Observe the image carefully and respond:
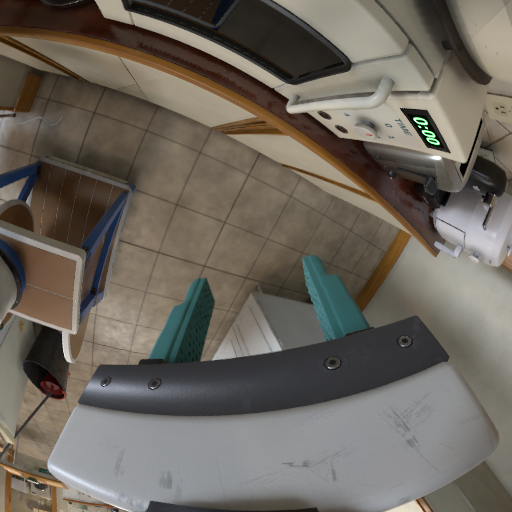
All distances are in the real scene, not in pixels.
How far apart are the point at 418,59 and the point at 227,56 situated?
0.244m

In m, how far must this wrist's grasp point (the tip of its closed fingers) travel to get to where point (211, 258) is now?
1.324

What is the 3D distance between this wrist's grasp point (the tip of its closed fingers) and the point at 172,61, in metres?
0.340

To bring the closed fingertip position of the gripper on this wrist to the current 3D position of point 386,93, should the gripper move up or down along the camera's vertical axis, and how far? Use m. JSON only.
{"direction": "up", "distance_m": 0.152}

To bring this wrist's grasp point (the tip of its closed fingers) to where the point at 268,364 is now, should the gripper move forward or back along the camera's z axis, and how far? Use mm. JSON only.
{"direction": "back", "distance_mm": 93}

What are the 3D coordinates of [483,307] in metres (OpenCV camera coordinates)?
(1.625, 0.368, 1.116)

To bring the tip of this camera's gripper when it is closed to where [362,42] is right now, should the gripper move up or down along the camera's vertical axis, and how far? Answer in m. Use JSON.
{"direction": "up", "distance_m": 0.178}

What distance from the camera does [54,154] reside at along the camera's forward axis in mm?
838

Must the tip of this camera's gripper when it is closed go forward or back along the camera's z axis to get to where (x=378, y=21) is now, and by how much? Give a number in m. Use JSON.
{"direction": "back", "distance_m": 0.066}

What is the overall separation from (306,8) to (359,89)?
0.111 metres

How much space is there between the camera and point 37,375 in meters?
1.051

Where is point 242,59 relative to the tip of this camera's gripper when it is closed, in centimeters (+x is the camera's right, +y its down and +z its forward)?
(-1.8, -27.4, 8.6)

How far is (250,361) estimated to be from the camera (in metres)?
0.061

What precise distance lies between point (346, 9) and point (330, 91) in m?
0.147

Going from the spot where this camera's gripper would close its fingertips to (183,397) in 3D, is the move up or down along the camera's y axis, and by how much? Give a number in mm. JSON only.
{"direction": "down", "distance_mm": 21}

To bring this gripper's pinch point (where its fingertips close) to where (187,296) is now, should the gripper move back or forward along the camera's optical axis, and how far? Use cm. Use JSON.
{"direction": "back", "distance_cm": 2.0}

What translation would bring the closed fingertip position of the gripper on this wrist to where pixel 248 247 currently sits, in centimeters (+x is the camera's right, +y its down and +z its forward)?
(-4.8, -6.9, 134.6)

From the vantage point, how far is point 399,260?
187.4 centimetres

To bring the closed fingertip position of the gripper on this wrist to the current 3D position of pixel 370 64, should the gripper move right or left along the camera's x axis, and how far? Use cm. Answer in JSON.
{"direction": "right", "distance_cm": 9.6}

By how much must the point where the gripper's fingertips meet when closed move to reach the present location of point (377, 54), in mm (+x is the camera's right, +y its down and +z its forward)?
(94, -172, -32)
